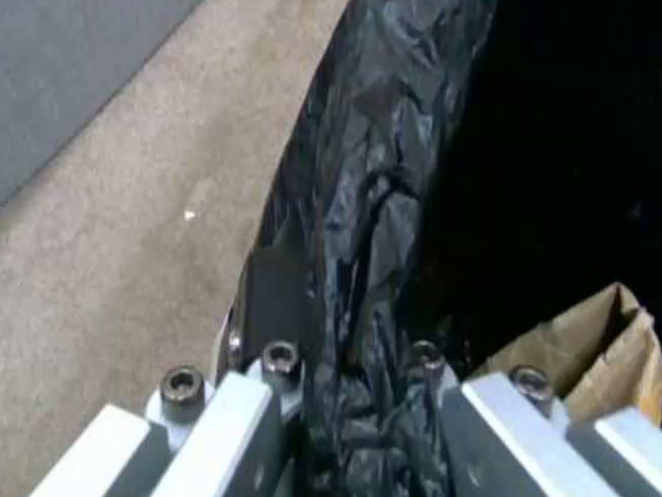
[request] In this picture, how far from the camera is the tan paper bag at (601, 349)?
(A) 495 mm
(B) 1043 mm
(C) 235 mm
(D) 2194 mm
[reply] (C) 235 mm
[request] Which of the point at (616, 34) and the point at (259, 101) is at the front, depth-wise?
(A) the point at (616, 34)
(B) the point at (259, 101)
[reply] (A) the point at (616, 34)
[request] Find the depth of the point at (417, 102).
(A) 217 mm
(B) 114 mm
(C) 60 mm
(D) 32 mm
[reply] (B) 114 mm
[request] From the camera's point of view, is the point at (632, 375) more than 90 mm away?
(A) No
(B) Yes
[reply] (B) Yes
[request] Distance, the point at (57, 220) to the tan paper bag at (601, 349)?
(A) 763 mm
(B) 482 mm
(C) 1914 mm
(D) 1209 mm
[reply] (B) 482 mm
